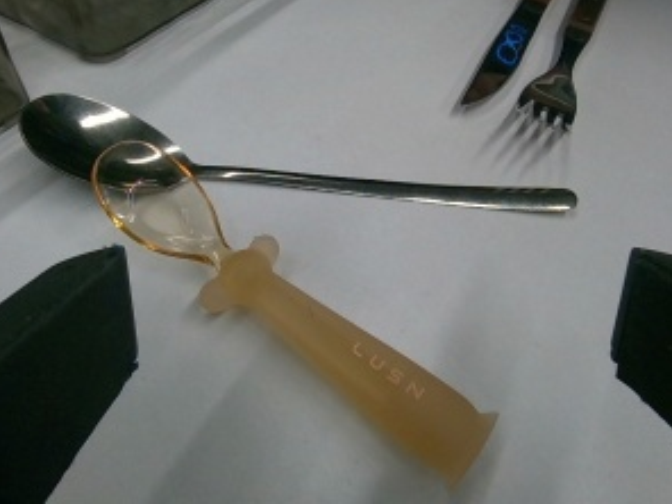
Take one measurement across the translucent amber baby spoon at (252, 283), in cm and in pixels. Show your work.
Actual size ≈ 12.9 cm
Opposite edges: (98, 161), (474, 459)
Size in pixels = √((474 − 98)² + (459 − 161)²) = 480 px
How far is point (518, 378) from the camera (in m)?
0.137
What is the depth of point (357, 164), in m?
0.180
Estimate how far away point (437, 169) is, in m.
0.184
